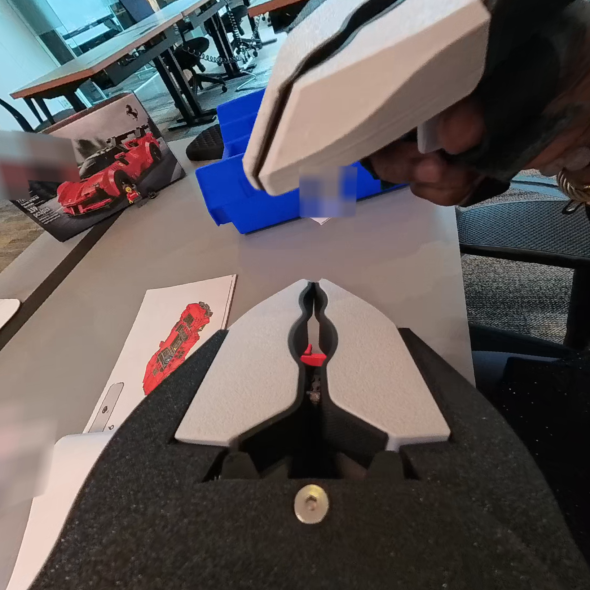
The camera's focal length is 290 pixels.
Input: For this image, determine the depth of the lego box at pixel (109, 166).
A: 53.0 cm
B: 27.1 cm
Output: A: 53.0 cm
Input: From this vantage point, how far off is the black chair at pixel (528, 229)?
A: 135.8 cm
B: 285.5 cm
C: 30.7 cm
D: 64.6 cm
Output: C: 30.7 cm
Input: How far back from the lens is the grey table at pixel (341, 255)?
A: 71.1 cm
B: 337.9 cm
C: 155.0 cm
D: 32.6 cm
Output: D: 32.6 cm
Input: Next, the distance between pixel (36, 305) and the grey table at pixel (341, 255).
A: 21.5 cm
B: 45.9 cm
Output: B: 45.9 cm
Input: closer to camera: pixel (36, 305) or the instruction booklet at pixel (176, 330)?
A: pixel (36, 305)
B: the instruction booklet at pixel (176, 330)
Output: B: the instruction booklet at pixel (176, 330)
